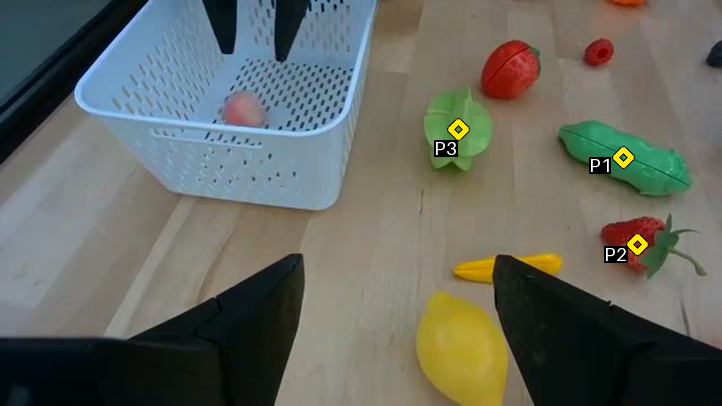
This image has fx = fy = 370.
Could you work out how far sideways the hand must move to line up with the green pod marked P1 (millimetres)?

right by 173 millimetres

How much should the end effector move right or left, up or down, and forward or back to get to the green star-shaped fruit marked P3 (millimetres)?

right by 53 millimetres, up by 20 millimetres, forward by 155 millimetres

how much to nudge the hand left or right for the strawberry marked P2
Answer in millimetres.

right by 157 millimetres

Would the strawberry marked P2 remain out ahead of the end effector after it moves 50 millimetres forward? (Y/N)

Y

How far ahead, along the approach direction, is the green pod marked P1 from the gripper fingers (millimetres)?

around 157 millimetres

